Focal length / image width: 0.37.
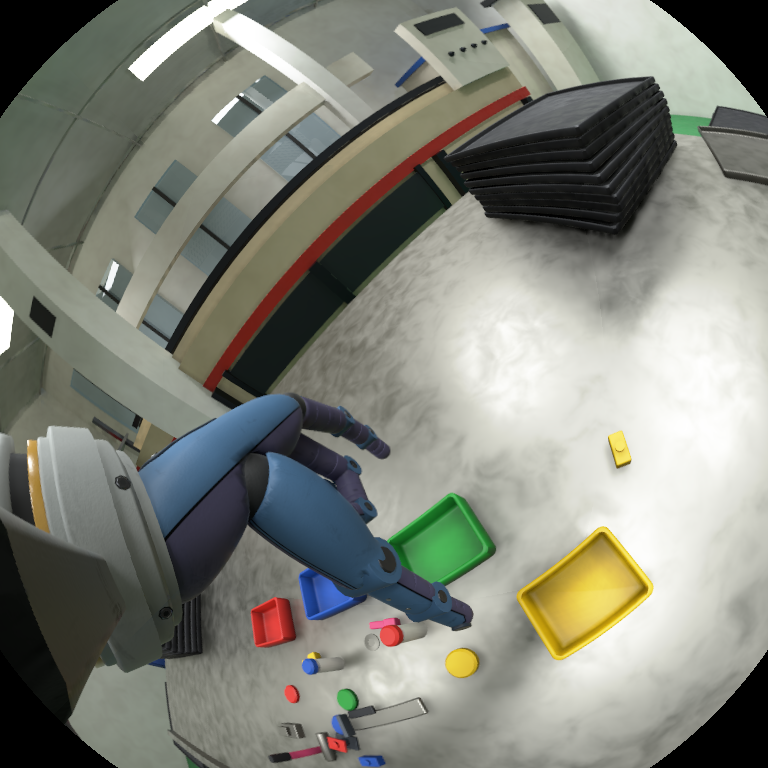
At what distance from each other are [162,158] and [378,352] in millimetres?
5061

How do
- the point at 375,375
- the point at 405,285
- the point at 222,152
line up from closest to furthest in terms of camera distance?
the point at 375,375 → the point at 405,285 → the point at 222,152

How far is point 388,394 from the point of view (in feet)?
2.00

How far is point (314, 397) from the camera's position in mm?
850

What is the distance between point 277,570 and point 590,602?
62.2cm

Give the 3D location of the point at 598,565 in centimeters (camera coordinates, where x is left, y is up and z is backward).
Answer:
(-22.9, -19.4, -19.3)

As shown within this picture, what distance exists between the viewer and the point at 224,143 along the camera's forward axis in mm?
2637

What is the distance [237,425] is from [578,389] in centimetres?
39.7

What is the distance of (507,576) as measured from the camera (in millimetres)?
259

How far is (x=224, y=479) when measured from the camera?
0.213 feet

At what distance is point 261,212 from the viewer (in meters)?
1.99

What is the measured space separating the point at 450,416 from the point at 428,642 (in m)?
0.36

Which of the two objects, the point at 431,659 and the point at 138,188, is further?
the point at 138,188

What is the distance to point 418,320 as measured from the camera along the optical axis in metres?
0.69

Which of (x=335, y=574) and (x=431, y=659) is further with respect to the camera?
(x=431, y=659)

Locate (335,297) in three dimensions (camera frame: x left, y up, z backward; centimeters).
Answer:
(41.4, 73.8, -230.4)

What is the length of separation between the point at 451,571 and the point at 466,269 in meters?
0.66

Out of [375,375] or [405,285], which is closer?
[375,375]

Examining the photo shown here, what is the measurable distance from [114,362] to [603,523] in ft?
9.22

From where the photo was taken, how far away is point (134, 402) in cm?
177.1

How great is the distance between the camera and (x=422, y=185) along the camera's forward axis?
6.535 feet

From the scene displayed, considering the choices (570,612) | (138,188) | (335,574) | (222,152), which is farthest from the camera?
(138,188)

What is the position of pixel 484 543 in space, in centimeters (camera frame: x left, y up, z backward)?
(-11.6, -18.4, -27.5)
